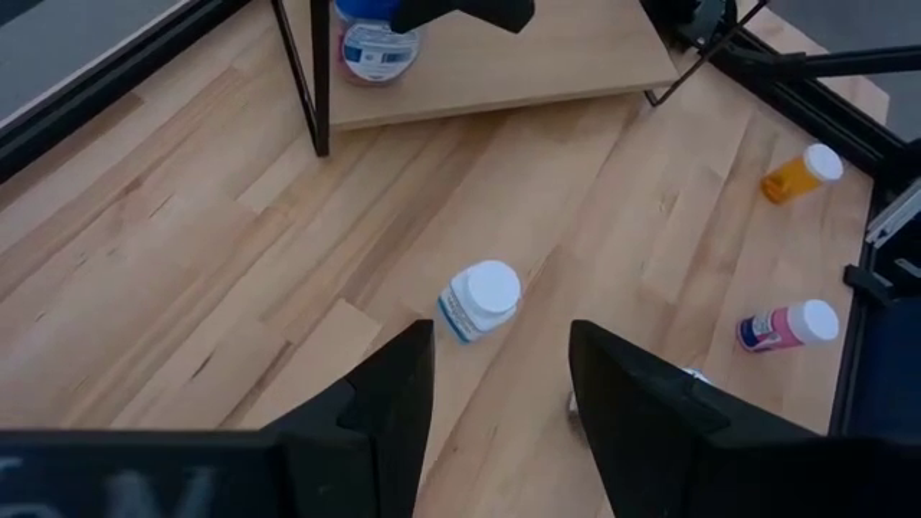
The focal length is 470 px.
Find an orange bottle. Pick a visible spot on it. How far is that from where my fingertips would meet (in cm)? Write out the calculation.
Where the fingertips would meet: at (506, 344), depth ≈ 11.0 cm
Orange bottle: at (813, 170), depth ≈ 50.3 cm
Ahead = object depth - fingertip depth = 50.3 - 11.0 = 39.3 cm
Right of the fingertips ≈ 37.2 cm
Down from the fingertips ≈ -12.0 cm
Distance = √(ahead² + right² + down²) = √(39.3² + 37.2² + (-12.0)²) = 55.4 cm
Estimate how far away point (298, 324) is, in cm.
36.6
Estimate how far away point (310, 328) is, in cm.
36.7
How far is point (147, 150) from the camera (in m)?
0.379
